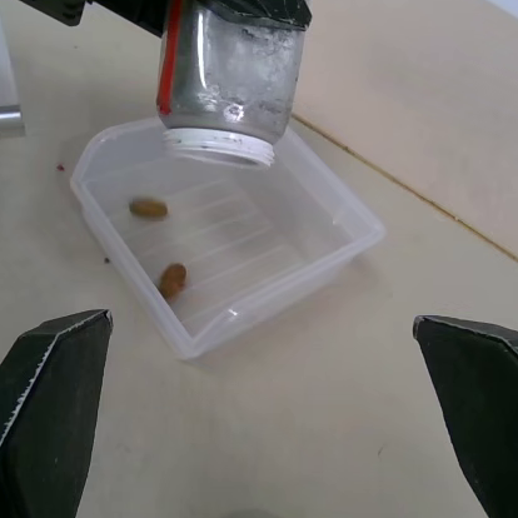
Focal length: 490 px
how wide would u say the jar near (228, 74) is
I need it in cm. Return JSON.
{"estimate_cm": 4.4}
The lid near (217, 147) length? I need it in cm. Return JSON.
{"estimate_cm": 3.6}
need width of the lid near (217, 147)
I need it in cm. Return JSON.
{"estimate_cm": 1.1}
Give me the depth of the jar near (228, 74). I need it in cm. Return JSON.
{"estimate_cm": 15.4}
